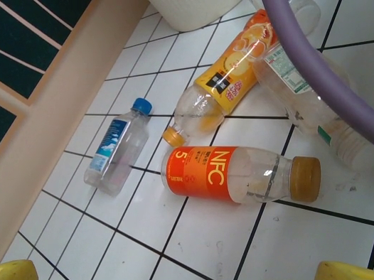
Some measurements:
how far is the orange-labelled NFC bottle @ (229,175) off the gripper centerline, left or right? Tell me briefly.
Around 5.3 cm right.
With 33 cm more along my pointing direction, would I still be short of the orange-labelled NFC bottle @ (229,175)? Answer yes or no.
No.
